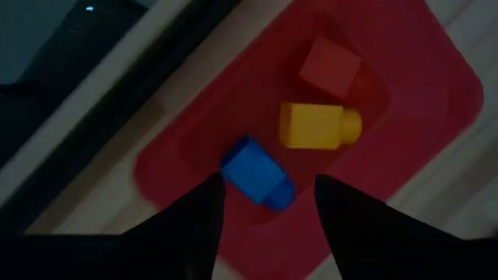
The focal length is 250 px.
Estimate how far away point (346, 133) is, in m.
0.180
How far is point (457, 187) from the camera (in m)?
0.235
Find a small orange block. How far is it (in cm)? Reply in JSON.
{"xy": [329, 70], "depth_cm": 17.0}
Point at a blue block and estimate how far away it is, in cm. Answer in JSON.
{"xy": [251, 170], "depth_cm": 17.5}
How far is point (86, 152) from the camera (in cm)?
17.8
